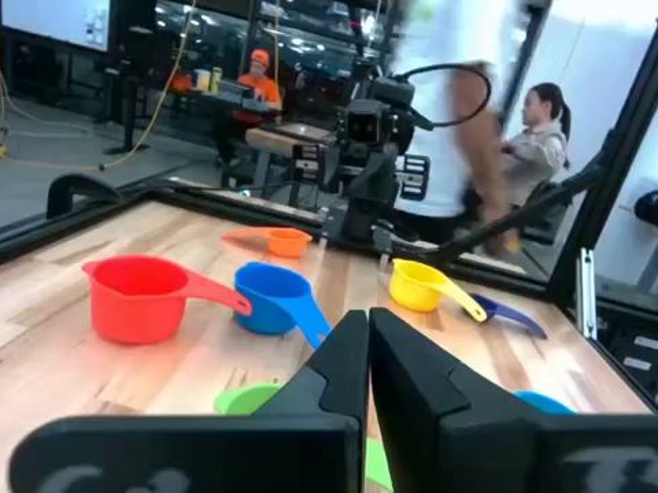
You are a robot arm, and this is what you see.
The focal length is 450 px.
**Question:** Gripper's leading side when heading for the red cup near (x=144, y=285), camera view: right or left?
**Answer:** Left

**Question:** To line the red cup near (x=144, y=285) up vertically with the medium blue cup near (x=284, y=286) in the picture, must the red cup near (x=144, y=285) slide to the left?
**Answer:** No

